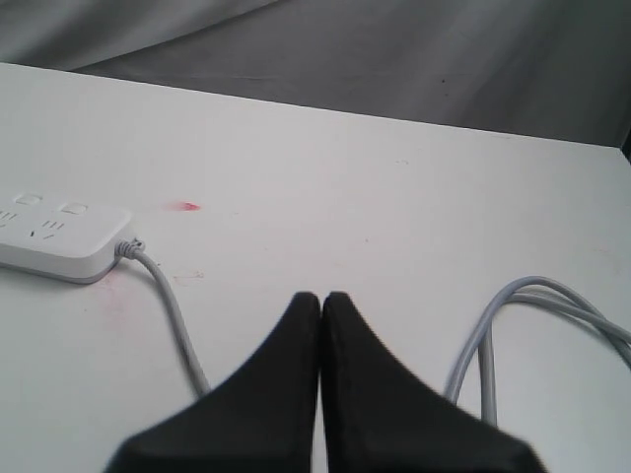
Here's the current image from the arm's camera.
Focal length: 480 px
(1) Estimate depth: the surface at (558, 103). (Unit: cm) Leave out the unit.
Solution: 122.2
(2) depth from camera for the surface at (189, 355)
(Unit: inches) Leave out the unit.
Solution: 12.6
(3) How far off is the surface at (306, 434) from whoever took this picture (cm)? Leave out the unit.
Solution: 6.0
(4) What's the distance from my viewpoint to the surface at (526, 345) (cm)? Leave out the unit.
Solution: 35.4
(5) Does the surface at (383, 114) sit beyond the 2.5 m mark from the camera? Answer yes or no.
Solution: No
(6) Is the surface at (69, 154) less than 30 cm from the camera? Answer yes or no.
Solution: No
